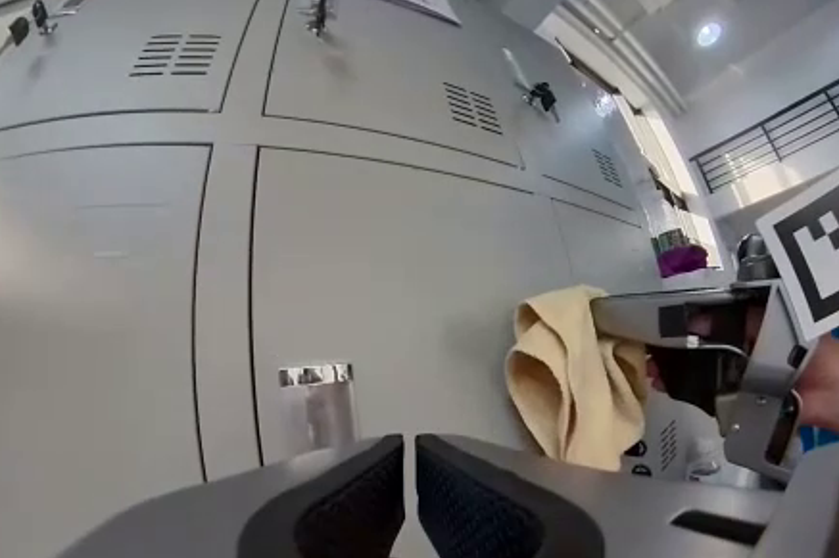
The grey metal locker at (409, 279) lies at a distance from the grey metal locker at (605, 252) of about 28.3 centimetres.
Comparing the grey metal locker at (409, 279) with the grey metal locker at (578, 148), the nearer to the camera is the grey metal locker at (409, 279).
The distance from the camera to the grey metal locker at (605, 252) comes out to 32.0 centimetres.
